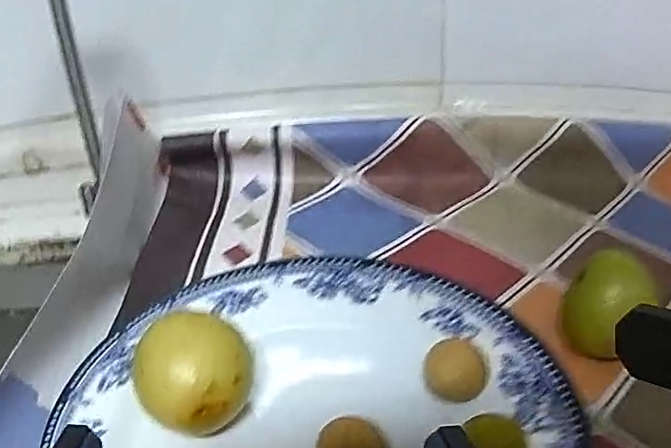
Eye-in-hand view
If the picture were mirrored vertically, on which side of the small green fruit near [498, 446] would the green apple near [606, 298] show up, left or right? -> right
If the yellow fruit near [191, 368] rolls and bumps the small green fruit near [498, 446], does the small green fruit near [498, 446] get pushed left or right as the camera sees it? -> right
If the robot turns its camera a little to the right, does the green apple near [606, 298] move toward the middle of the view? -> yes
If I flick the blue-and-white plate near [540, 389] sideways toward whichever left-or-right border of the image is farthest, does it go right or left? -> left
